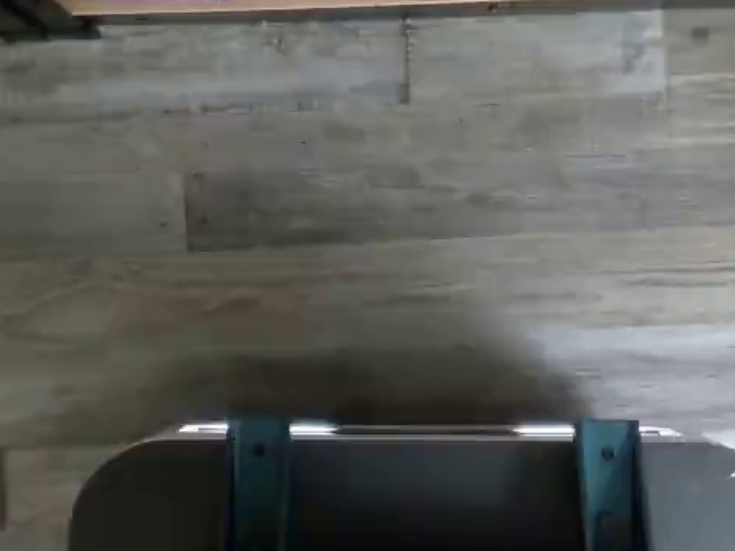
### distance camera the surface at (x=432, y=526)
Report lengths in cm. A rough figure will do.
It's 66 cm away.

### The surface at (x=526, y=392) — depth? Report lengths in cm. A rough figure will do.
Roughly 98 cm.

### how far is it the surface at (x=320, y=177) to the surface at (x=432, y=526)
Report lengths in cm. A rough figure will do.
It comes to 45 cm.

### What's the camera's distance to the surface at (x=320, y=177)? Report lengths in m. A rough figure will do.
I'd estimate 0.99 m.

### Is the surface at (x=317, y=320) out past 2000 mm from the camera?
No

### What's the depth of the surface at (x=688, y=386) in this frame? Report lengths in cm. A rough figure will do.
Roughly 98 cm.

